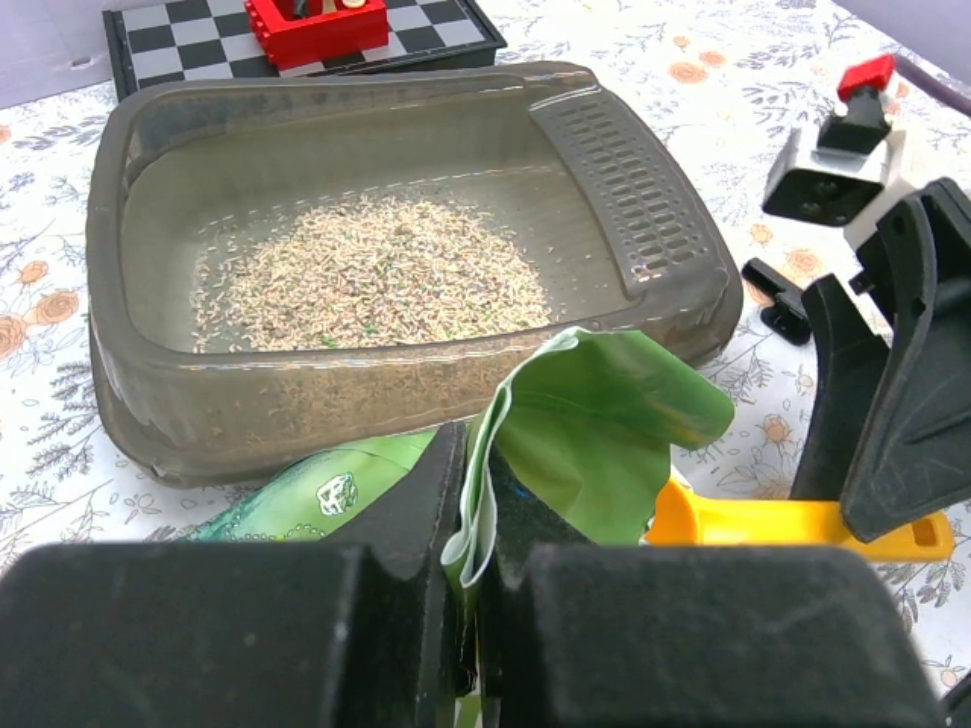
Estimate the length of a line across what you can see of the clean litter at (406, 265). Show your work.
Real span: about 22.5 cm
Edge pixels: (199, 277), (522, 259)
Apparent span = sqrt((522 - 199)^2 + (277 - 259)^2) = 324 px
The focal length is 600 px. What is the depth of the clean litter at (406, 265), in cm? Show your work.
Distance from the camera = focal length * real span / apparent span = 600 * 22.5 / 324 = 41.7 cm
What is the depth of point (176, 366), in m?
0.242
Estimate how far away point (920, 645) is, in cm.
3.0
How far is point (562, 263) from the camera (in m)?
0.429
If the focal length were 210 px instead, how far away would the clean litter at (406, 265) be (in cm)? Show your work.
Distance from the camera = focal length * real span / apparent span = 210 * 22.5 / 324 = 14.6 cm
